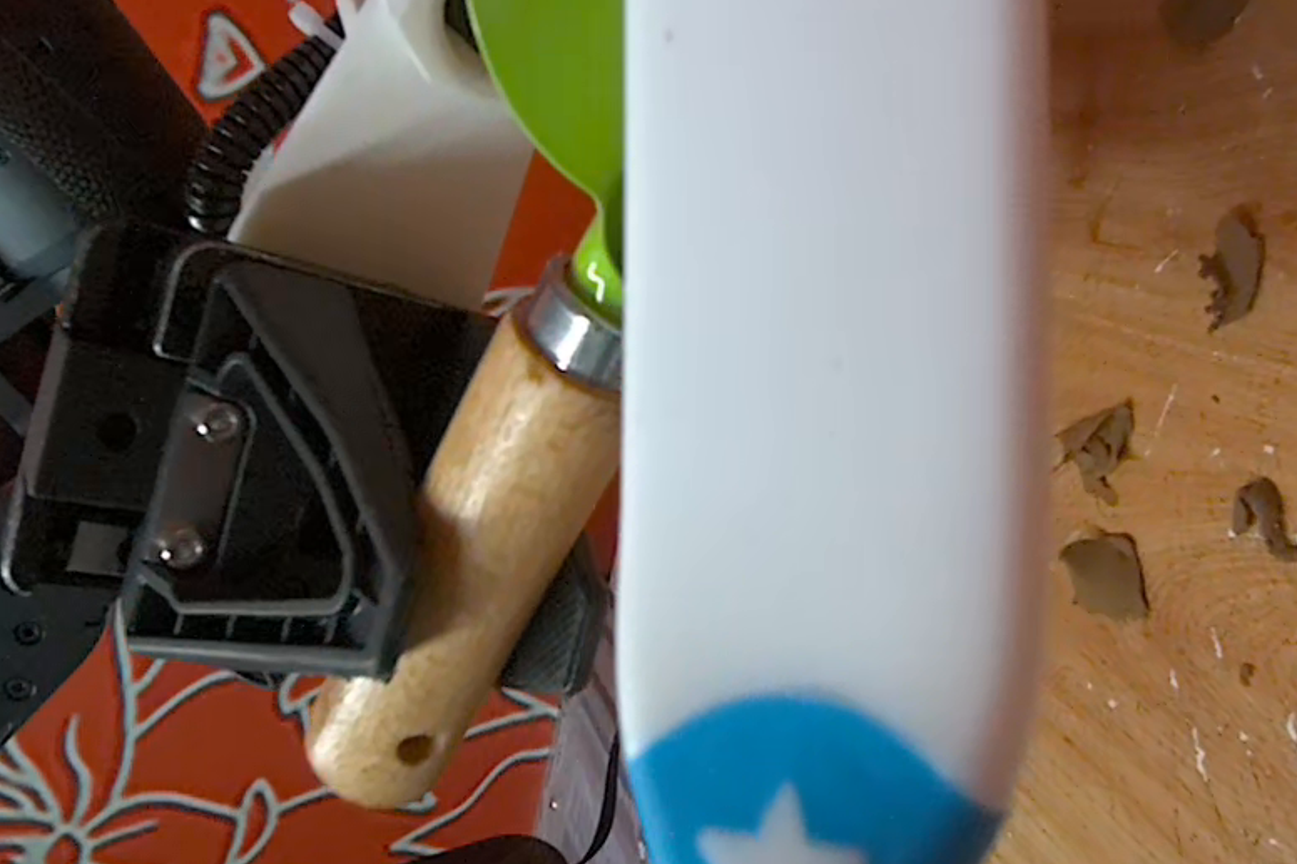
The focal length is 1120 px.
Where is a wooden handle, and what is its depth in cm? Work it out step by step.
Location: (522, 470)
Edge pixels: (355, 800), (568, 376)
Size in pixels = √((568 - 355)² + (800 - 376)²) = 474 px
True size ≈ 7.3 cm
Depth = focal length × true size / size in pixels = 1120 × 7.3 / 474 = 17.2 cm
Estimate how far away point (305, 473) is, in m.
0.188
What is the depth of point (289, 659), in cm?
17.5
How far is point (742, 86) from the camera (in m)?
0.068
